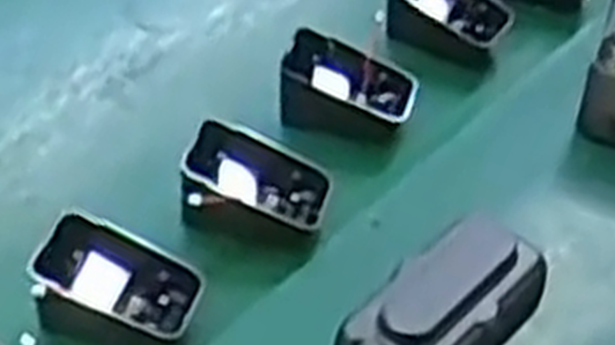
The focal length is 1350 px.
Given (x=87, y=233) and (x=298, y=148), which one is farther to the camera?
(x=298, y=148)

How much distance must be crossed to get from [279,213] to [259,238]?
0.052ft

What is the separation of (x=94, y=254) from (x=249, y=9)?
25.8 centimetres

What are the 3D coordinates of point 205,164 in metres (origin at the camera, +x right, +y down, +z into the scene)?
(-0.047, -0.004, 0.622)

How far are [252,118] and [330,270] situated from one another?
0.14 m

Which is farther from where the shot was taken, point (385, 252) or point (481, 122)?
point (481, 122)

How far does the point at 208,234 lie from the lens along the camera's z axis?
0.64m

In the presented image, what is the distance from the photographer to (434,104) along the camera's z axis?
2.366 feet

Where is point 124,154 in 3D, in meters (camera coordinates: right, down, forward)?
(-0.092, -0.009, 0.685)

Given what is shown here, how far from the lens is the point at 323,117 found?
0.69 meters

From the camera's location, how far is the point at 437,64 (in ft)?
2.48

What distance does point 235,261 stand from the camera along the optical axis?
633 millimetres

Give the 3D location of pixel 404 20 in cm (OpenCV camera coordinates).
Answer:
(5.5, -8.6, 75.7)

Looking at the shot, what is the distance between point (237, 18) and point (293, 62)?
11.4cm

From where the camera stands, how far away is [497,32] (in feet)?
2.48

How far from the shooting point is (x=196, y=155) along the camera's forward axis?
62.0cm

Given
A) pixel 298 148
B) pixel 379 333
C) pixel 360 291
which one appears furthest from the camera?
pixel 298 148

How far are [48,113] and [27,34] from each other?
2.76 inches

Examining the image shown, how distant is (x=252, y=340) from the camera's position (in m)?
0.62

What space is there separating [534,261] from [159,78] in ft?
0.85

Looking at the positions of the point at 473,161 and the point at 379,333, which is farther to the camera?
the point at 473,161

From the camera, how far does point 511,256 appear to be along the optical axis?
594 millimetres

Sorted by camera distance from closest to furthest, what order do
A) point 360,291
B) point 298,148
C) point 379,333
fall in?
point 379,333
point 360,291
point 298,148
